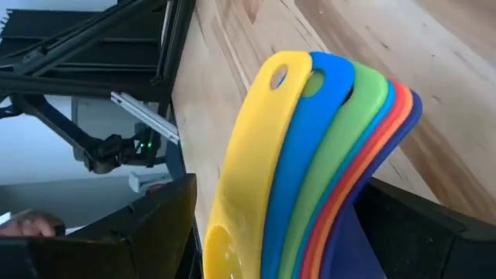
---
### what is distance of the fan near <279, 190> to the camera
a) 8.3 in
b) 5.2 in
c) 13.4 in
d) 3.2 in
d)

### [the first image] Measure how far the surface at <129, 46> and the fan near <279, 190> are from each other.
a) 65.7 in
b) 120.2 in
b)

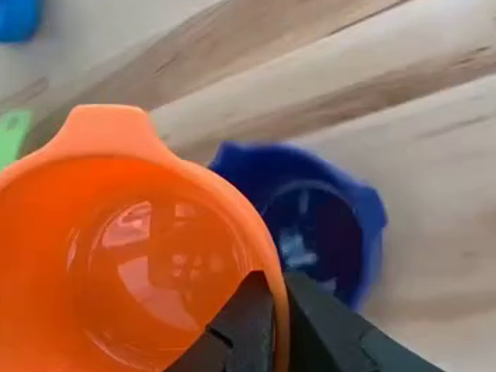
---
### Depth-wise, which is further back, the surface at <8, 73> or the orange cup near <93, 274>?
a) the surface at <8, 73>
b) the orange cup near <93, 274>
a)

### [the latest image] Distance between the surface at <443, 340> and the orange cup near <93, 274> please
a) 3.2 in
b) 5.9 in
b)

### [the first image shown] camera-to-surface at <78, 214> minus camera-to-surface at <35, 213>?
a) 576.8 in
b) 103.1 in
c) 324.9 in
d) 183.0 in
b)

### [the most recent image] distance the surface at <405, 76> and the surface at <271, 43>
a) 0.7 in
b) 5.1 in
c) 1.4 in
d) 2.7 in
d)

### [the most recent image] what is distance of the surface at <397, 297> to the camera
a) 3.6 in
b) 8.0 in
b)

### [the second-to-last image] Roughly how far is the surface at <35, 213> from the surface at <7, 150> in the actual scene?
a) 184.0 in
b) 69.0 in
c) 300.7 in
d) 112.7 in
d)

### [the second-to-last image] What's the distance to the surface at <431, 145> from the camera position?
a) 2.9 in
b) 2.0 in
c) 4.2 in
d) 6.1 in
c)

